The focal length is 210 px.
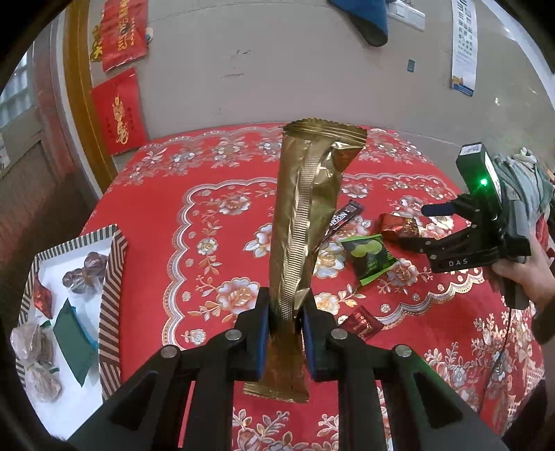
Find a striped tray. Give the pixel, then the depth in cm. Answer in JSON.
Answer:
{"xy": [108, 278], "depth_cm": 17.5}

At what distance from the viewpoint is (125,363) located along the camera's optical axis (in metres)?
0.146

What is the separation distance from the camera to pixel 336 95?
20.50 inches

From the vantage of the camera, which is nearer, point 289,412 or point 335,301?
point 289,412

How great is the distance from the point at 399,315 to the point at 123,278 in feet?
1.096

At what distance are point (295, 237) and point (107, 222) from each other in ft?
1.186

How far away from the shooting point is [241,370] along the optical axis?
6.4 cm

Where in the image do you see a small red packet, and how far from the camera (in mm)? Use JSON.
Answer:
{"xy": [361, 324], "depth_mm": 188}

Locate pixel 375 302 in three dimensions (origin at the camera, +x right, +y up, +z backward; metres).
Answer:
(0.101, -0.070, -0.210)

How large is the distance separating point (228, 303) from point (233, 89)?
1.810 ft

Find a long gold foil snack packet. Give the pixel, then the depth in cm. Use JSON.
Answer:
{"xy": [305, 215], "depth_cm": 9.4}

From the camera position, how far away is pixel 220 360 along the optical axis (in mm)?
61

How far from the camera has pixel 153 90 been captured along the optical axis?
1.341 feet

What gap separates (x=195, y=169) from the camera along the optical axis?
375 mm

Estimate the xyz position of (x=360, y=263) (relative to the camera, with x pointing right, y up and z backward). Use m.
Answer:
(0.084, -0.026, -0.219)

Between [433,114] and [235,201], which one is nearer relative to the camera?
[235,201]

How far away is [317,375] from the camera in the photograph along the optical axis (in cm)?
6.2

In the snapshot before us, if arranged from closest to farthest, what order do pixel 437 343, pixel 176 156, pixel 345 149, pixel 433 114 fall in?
pixel 345 149
pixel 437 343
pixel 176 156
pixel 433 114

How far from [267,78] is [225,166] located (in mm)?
321

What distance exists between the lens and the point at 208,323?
7.43 inches
